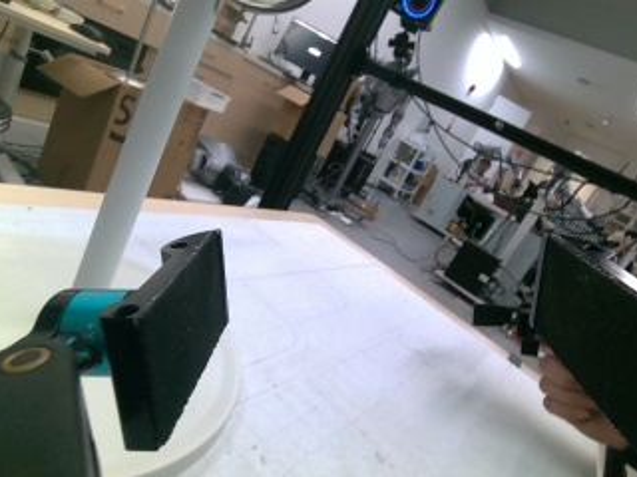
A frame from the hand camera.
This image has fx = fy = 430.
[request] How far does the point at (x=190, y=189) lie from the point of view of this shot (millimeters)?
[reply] 2414
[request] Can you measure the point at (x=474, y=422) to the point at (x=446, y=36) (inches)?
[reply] 216.0
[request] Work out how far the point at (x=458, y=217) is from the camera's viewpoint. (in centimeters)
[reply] 492.4
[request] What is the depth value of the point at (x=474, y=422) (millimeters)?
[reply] 407
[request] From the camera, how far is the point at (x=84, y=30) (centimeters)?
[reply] 142.3
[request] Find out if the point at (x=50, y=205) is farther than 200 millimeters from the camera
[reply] yep
